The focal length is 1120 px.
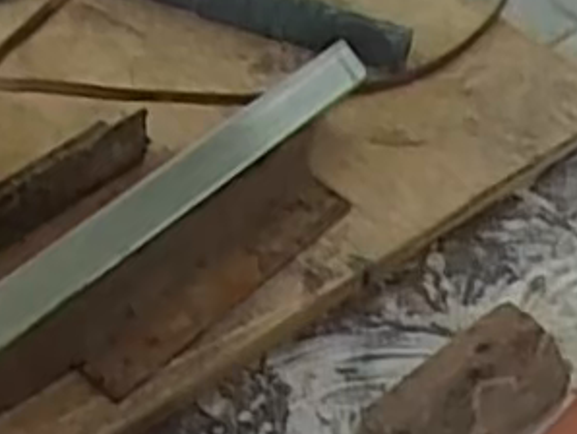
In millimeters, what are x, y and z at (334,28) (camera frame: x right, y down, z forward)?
(28, -117, 707)

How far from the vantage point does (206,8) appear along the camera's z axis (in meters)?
0.731

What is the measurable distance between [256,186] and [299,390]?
0.110 meters

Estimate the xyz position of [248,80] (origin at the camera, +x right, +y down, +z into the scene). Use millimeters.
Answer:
(-24, -83, 688)

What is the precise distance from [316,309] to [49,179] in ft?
0.501

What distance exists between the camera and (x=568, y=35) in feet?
2.531

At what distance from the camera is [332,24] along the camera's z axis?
0.706m

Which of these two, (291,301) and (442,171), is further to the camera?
(442,171)

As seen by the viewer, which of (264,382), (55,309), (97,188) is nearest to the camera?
(55,309)

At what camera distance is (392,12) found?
0.763 meters

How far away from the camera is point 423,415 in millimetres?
497

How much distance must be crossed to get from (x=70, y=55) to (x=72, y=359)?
0.788ft

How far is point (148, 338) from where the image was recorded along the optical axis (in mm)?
544

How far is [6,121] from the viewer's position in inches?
25.23

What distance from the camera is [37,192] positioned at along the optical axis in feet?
1.857

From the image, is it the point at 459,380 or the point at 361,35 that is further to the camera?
the point at 361,35

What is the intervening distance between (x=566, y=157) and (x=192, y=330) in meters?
0.263

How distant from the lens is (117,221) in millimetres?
528

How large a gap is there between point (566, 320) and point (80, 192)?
26.8 cm

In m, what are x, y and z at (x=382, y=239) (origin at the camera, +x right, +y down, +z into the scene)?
(0.050, 0.012, 0.607)

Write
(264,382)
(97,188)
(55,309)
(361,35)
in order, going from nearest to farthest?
(55,309)
(264,382)
(97,188)
(361,35)

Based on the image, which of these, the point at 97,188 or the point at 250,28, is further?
the point at 250,28

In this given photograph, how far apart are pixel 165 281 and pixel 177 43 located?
0.204m
